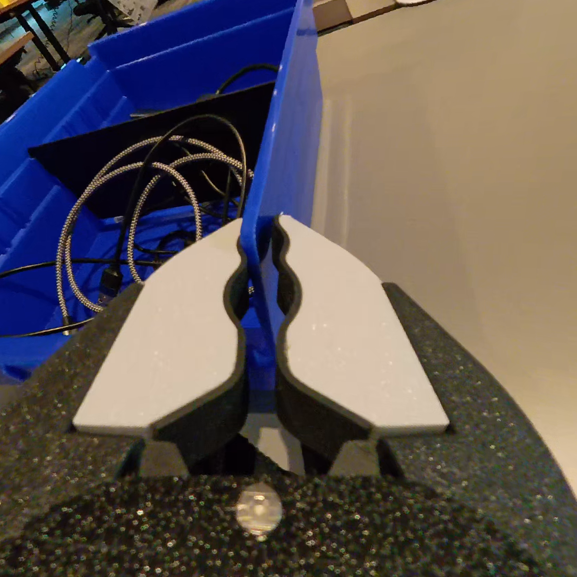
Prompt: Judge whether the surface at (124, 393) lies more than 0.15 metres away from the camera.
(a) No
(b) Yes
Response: (a)

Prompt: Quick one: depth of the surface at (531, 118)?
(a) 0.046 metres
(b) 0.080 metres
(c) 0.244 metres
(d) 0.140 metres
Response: (c)

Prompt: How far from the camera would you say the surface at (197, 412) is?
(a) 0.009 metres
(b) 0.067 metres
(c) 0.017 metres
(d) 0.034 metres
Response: (b)

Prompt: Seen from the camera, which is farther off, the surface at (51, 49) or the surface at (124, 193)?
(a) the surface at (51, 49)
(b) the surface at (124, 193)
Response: (a)

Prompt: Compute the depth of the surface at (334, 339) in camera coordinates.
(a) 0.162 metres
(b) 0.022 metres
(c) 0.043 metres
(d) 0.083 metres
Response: (d)

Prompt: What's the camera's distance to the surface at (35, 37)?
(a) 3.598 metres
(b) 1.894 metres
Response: (a)

